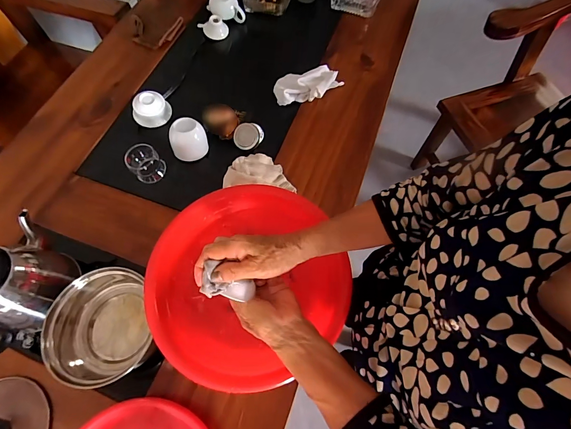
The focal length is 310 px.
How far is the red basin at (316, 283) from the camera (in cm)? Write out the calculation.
Edge pixels: (143, 289), (352, 289)
Actual span ≈ 34.2 cm
Span in pixels = 352 - 143 = 209 px
Distance = focal length · actual span / span in pixels = 310 · 34.2 / 209 = 50.7 cm
